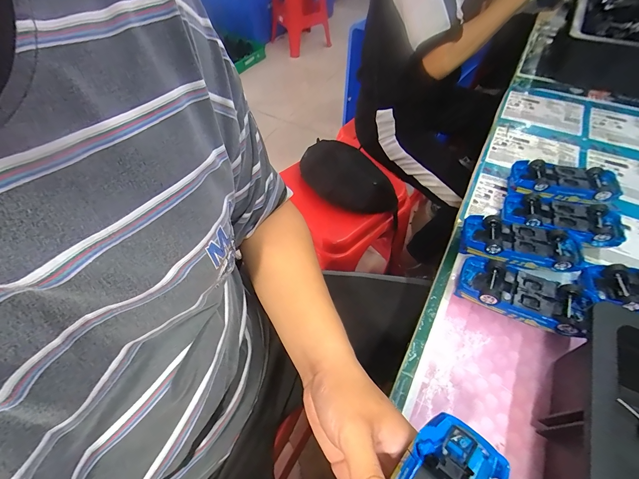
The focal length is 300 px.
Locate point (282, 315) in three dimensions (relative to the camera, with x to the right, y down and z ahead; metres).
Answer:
(-0.040, 0.082, 0.320)

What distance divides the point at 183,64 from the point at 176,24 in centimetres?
2.4

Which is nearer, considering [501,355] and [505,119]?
[501,355]

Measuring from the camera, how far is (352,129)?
103.6cm

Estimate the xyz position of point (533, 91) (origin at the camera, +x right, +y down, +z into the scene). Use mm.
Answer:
(485, -336, 675)

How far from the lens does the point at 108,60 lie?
6.88 inches

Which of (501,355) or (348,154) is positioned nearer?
(501,355)

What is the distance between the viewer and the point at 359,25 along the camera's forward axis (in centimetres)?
132.7

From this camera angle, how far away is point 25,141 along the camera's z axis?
141 mm

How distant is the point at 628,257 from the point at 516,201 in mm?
165

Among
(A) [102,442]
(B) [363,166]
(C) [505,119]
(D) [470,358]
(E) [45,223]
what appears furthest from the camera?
(B) [363,166]

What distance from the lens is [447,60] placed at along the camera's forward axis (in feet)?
2.348

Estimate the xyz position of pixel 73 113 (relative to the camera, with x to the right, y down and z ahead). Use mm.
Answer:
(-130, -67, 157)

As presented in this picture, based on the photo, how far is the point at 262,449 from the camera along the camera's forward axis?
0.388 meters

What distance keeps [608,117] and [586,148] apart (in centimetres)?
16.6

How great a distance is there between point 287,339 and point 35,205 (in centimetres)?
23.1

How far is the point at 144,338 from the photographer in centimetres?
23.3

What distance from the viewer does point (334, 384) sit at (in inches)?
9.25

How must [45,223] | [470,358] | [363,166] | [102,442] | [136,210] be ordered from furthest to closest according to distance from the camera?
1. [363,166]
2. [470,358]
3. [102,442]
4. [136,210]
5. [45,223]

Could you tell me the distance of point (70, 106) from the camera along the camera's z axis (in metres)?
0.156

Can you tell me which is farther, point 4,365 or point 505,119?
point 505,119

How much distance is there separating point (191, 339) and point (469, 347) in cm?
28.8

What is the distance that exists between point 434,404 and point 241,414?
0.211 m
